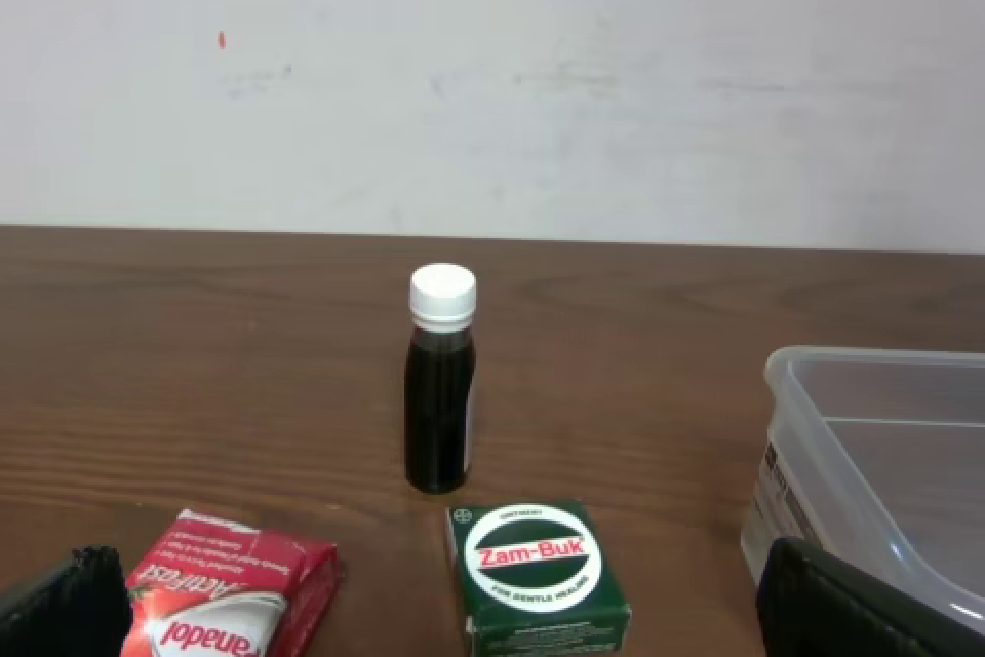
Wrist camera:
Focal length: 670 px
Operator: Turn this picture through a half turn: is the container seen at (922, 462) then on the left or right of it?
Robot: left
Operator: In a left-to-right scan of the image, is the container seen at (922, 462) met after or before the midpoint?
Robot: after
